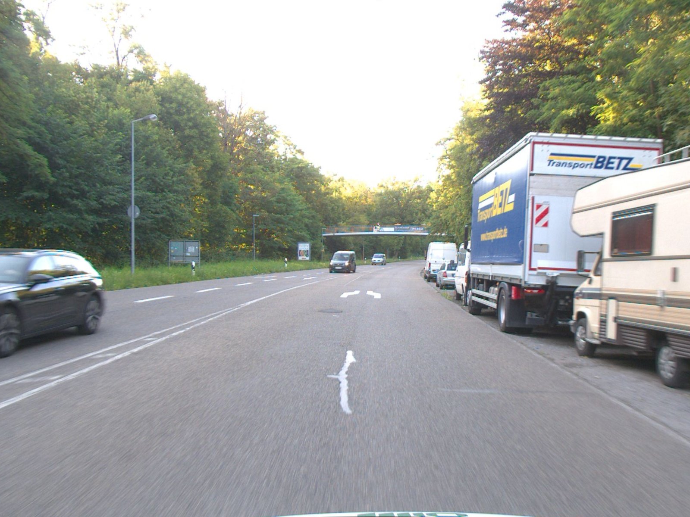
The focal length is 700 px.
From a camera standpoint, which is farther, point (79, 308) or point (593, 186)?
point (79, 308)

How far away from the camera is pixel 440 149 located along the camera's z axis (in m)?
77.8

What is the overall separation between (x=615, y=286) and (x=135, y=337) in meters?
8.10

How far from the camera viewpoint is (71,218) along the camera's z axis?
35.1m

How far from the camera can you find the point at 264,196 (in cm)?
7763

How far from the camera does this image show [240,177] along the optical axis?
3125 inches

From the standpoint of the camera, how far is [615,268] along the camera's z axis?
1021 centimetres

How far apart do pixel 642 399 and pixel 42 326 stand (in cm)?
878

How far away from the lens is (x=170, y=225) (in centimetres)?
4901

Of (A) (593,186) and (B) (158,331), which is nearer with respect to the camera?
(A) (593,186)

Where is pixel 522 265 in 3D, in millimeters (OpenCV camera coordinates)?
(3509, 127, 13627)

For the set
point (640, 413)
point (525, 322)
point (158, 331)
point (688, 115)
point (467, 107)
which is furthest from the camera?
point (467, 107)

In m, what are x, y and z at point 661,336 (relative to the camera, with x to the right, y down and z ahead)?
(4.27, 1.00, 9.23)

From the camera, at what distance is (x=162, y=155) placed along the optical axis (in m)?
48.9

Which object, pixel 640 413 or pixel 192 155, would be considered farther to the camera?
pixel 192 155

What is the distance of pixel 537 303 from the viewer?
43.9ft

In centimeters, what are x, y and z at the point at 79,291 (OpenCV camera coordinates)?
(-461, 55, 1235)

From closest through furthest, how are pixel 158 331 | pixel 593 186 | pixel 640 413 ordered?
1. pixel 640 413
2. pixel 593 186
3. pixel 158 331

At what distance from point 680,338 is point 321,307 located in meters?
12.8

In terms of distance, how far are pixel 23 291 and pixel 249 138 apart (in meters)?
65.4

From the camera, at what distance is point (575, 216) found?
11.9 metres

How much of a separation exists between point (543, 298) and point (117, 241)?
110 ft

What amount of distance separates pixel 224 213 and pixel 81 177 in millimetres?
23245
